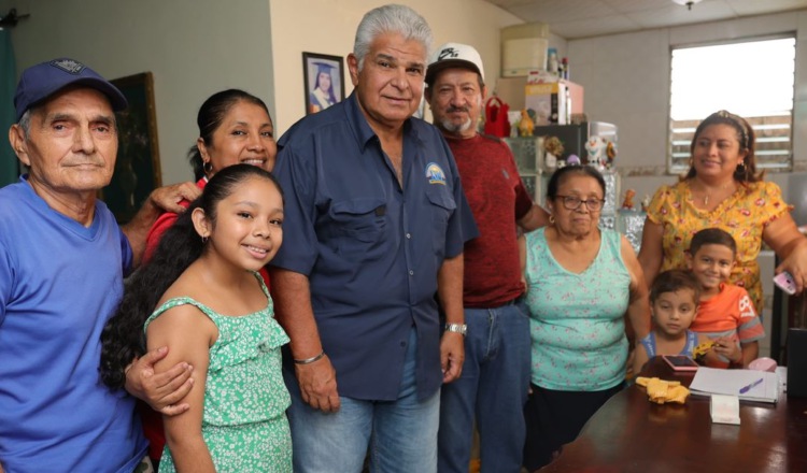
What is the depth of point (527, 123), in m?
4.367
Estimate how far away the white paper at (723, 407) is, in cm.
150.9
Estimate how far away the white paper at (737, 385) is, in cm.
172.3
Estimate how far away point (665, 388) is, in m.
1.643
